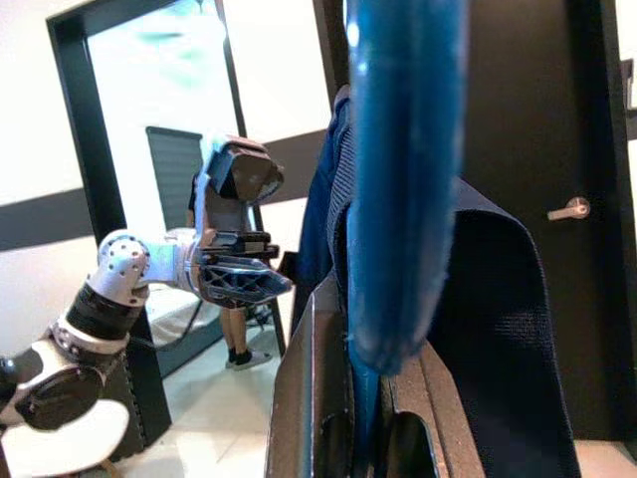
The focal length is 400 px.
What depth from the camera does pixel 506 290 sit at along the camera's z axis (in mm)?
101

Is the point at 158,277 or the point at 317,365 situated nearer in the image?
the point at 317,365

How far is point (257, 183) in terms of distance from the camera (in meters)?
0.319

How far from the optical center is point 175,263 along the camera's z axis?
1.147ft

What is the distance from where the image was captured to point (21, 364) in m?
0.353

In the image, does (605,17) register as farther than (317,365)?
Yes

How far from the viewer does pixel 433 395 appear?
6.8 cm

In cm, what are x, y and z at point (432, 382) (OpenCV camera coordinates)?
(2.0, 2.6, 6.9)

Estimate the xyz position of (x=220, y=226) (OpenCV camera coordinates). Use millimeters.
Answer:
(-77, -5, 322)

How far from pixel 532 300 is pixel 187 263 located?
0.929ft

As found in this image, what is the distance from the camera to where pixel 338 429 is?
6.2cm

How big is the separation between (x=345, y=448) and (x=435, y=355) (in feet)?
0.080

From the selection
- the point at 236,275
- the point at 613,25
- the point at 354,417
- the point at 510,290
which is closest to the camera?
the point at 354,417

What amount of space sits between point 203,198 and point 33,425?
262 millimetres

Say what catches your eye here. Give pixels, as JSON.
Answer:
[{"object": "blue hanger", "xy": [403, 199]}]

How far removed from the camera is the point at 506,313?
101 millimetres

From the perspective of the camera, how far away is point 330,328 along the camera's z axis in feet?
0.252
